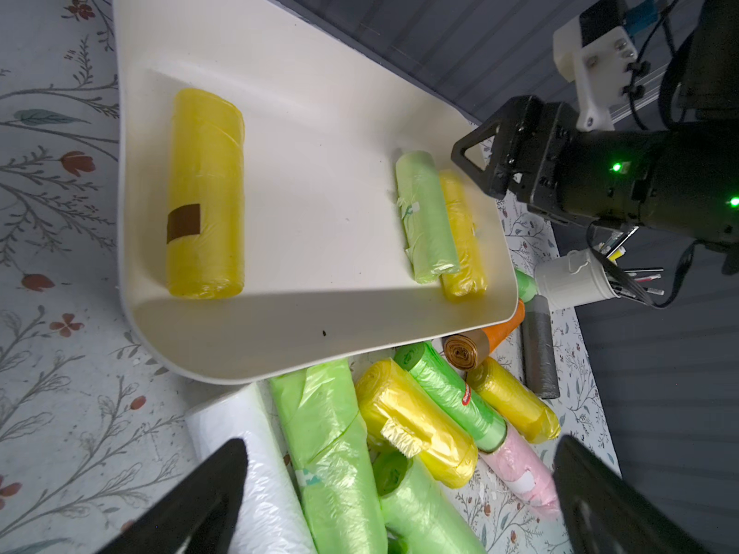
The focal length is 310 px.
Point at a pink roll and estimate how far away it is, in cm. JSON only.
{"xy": [517, 464], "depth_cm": 33.6}
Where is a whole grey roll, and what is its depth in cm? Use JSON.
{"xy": [538, 354], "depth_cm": 46.1}
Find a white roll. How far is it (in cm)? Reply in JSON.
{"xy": [270, 527], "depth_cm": 17.6}
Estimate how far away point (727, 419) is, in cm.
53.9
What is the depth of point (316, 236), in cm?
29.3
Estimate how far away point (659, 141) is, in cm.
17.9
